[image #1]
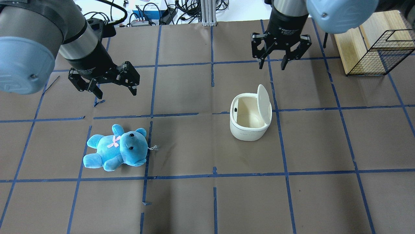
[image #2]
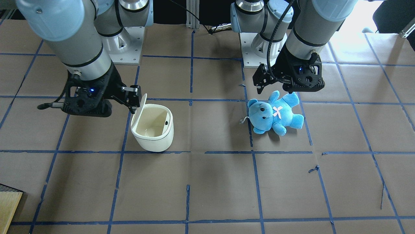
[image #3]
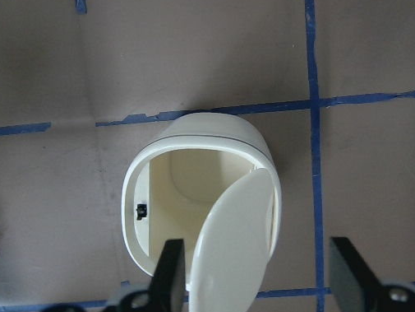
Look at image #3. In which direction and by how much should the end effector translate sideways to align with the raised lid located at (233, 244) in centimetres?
left by 0.8
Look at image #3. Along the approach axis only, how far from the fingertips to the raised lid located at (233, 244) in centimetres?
9.3
